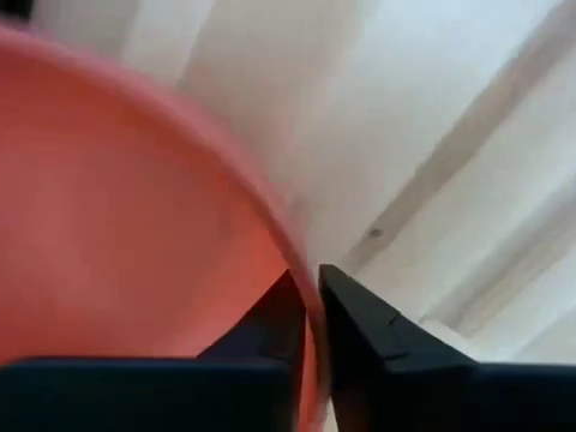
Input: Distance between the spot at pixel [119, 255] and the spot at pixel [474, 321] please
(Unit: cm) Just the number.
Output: 15.6
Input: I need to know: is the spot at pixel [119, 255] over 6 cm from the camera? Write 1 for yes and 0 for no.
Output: 1
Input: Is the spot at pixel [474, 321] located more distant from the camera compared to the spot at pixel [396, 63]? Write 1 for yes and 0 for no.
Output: 1
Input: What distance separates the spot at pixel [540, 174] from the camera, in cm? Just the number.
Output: 15.1
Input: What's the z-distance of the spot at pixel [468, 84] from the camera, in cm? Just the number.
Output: 13.9
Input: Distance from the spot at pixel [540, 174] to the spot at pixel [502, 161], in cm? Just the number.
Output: 1.6
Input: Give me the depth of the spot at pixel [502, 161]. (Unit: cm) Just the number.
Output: 15.0
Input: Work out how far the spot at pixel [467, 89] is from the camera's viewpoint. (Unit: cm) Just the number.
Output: 14.0
